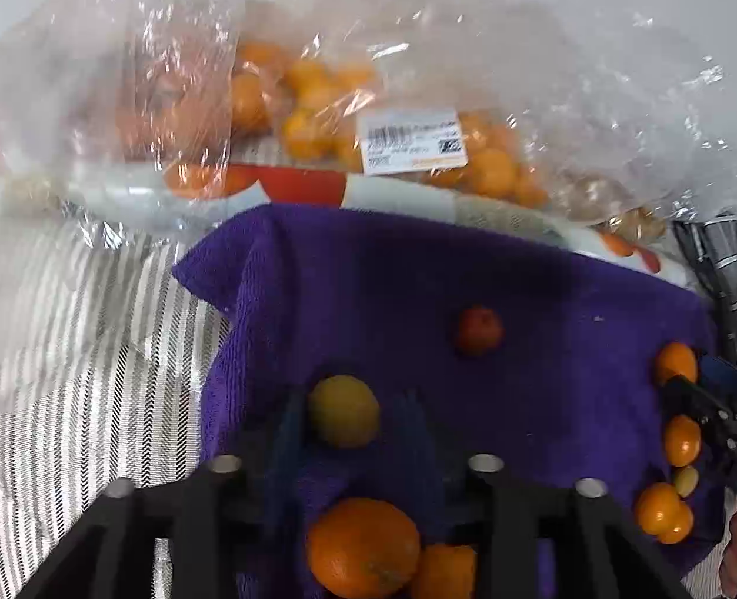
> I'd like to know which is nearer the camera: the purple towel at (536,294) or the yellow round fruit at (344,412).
yellow round fruit
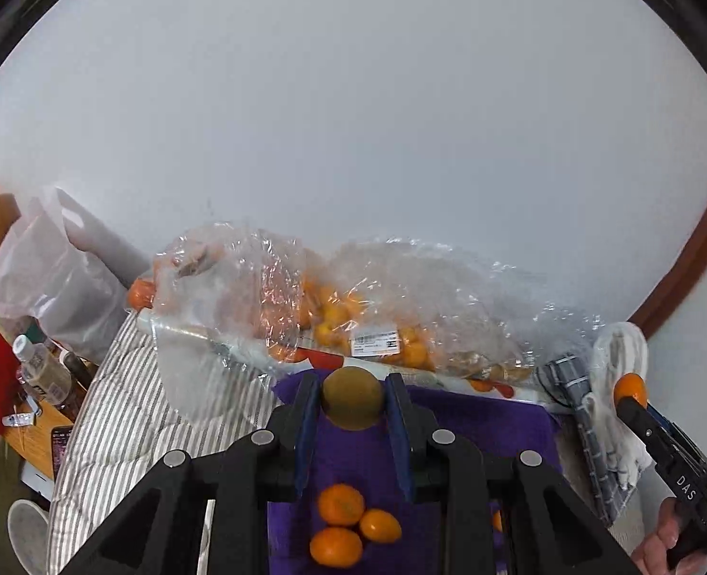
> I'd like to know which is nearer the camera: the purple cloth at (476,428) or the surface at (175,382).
surface at (175,382)
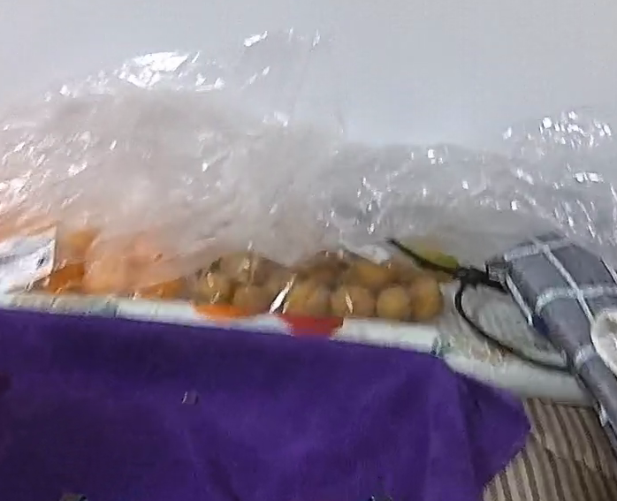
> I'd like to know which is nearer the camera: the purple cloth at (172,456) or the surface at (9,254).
purple cloth at (172,456)
